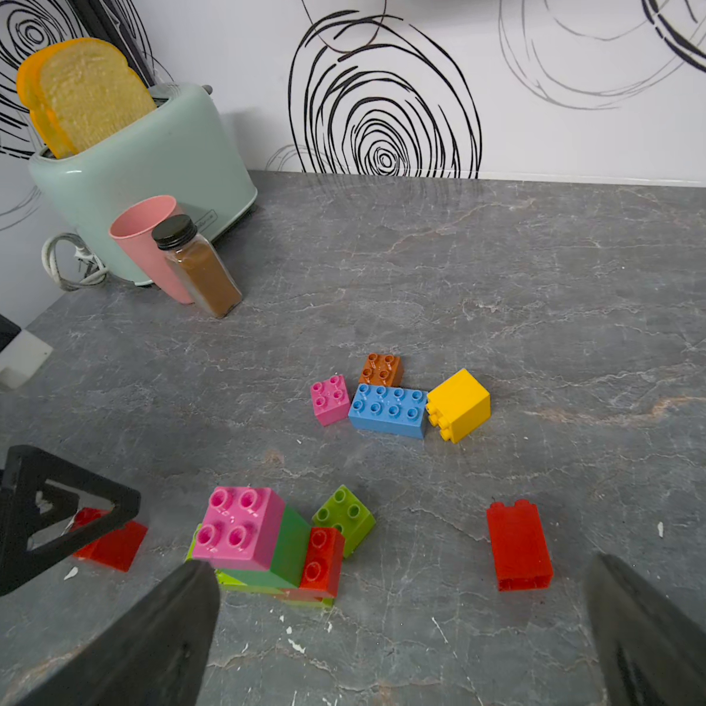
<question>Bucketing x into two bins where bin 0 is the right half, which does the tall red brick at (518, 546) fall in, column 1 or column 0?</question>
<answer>column 0</answer>
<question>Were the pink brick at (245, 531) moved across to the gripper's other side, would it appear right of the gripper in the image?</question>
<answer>yes</answer>
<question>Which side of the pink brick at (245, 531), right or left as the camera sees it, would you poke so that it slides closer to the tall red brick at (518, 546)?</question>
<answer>left</answer>
